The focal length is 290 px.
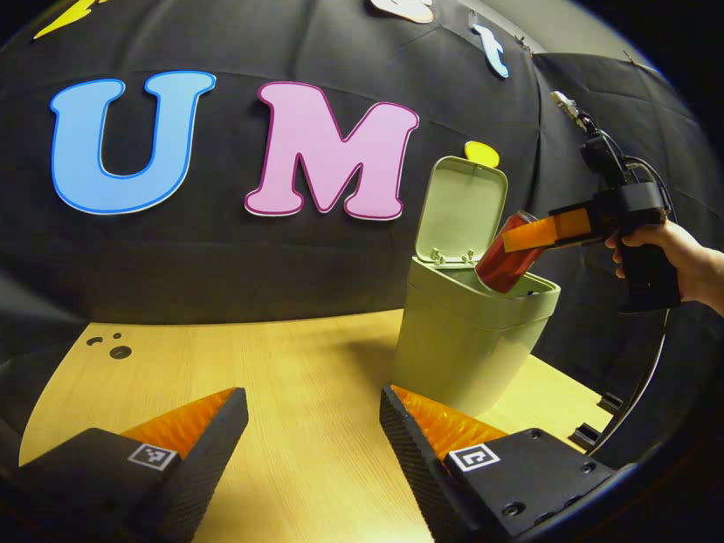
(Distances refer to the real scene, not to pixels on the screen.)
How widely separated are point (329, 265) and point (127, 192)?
1.480ft

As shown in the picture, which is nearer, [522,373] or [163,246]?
[163,246]

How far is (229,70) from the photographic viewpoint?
12.93 inches

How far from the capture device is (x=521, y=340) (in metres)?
0.353

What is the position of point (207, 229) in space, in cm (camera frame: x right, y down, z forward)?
(-28.3, -9.0, 45.4)

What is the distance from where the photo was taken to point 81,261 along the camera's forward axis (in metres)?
0.341

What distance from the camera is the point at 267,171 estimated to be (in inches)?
17.92

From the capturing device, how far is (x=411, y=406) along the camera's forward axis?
0.123 m

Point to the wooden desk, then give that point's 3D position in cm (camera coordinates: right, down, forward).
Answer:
[275,383], at (-15.0, 23.5, 45.6)

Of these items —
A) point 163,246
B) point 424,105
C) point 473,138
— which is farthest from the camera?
point 473,138

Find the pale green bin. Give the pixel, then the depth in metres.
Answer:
[463, 344], 0.340 metres

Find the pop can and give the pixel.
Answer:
(501, 259)

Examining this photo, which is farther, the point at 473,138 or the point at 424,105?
the point at 473,138

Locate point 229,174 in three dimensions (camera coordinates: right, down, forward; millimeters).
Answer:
(-228, -198, 425)

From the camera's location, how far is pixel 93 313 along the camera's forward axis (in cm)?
41.1

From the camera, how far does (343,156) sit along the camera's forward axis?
510 mm

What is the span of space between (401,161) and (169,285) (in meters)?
0.582

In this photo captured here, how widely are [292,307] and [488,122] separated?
0.794 metres

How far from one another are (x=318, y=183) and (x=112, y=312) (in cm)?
56.8

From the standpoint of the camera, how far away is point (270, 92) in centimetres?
38.5
